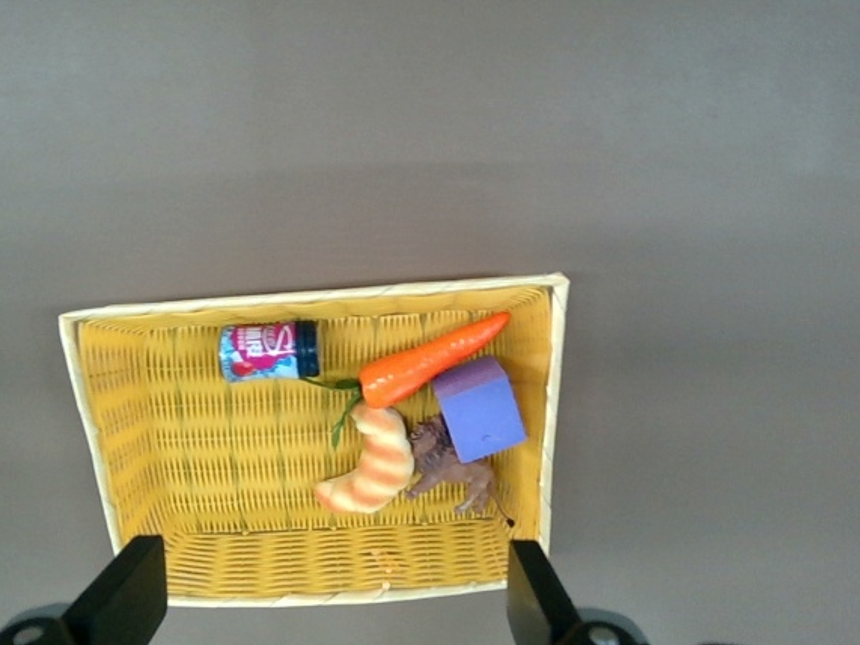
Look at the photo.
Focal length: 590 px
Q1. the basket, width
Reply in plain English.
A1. About 384 millimetres across.

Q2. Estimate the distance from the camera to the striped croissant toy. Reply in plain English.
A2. The depth is 525 millimetres.

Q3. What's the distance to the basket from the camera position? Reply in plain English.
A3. The camera is 550 millimetres from the basket.

